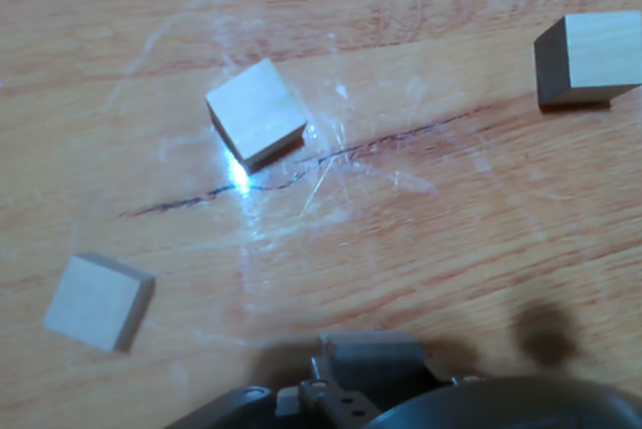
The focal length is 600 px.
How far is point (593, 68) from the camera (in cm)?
23.6
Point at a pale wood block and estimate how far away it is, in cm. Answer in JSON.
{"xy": [256, 114], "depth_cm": 23.6}
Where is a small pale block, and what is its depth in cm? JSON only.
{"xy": [589, 50], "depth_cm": 23.7}
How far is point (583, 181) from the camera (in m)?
0.266
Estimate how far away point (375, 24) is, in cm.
26.7
